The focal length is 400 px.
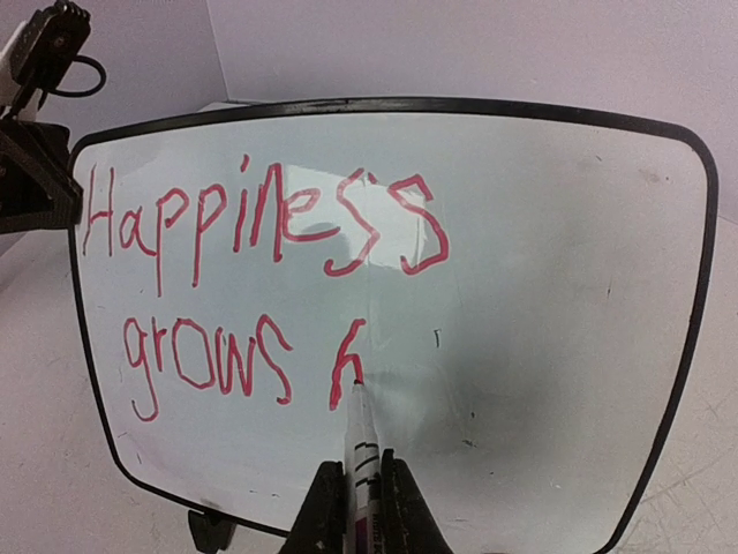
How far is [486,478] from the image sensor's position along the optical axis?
0.488 ft

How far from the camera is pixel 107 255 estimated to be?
6.63 inches

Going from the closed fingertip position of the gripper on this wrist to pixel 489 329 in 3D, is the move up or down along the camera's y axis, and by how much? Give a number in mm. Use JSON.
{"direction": "up", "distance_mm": 33}

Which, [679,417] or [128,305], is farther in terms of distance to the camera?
[679,417]

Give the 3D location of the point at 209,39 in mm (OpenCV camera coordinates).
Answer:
(-309, -484, 669)

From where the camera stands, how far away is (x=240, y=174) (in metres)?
0.14

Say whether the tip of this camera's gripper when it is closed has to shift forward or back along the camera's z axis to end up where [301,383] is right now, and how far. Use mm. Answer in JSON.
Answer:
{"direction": "forward", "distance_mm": 63}

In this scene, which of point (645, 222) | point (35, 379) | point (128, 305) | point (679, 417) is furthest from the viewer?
point (35, 379)

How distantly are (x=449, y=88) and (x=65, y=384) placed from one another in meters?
0.60

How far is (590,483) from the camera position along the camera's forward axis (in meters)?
0.14

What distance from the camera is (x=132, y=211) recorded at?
16.0 centimetres

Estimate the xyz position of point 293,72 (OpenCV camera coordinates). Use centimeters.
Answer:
(-12.3, -37.3, 64.8)

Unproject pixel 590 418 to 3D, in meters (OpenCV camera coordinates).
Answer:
(0.092, 0.056, 0.134)

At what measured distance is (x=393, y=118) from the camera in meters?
0.13

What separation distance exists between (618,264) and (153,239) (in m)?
0.19

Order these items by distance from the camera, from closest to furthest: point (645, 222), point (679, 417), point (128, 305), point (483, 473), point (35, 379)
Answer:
point (645, 222), point (483, 473), point (128, 305), point (679, 417), point (35, 379)

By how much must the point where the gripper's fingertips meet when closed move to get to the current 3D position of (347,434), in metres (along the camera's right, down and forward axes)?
(-0.006, -0.007, 0.013)

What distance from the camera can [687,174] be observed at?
0.11m

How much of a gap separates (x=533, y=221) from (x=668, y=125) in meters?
0.07

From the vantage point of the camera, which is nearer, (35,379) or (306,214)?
(306,214)

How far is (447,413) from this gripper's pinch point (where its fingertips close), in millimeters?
61

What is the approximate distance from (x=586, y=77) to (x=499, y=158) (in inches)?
16.97

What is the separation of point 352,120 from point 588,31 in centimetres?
44.1

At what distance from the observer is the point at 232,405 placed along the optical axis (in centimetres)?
16.8

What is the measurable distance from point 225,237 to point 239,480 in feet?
0.40

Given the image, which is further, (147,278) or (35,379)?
(35,379)

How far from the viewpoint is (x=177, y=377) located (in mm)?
173
